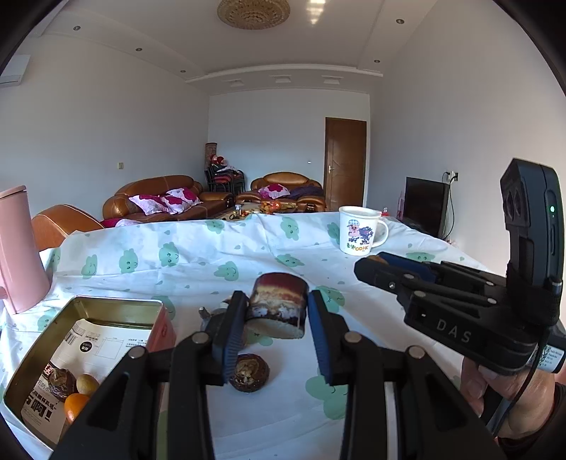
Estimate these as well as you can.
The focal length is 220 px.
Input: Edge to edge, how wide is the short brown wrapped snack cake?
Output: 1.2 inches
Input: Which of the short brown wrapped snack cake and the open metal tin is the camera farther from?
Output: The open metal tin
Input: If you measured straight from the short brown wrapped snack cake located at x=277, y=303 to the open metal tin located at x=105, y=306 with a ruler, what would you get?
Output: 9.4 inches
